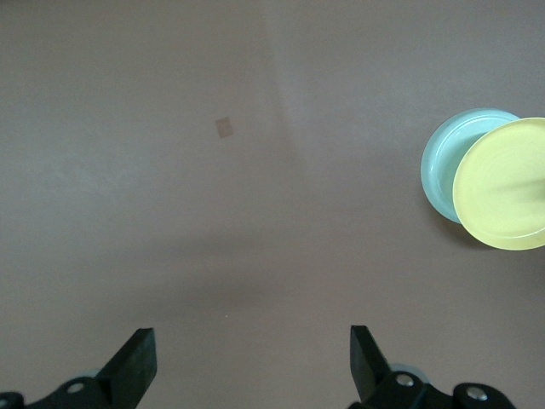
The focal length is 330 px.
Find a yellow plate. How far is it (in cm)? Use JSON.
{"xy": [498, 189], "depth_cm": 46.5}
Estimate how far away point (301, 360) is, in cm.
56.7
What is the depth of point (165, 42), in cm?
52.0
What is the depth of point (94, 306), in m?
0.585
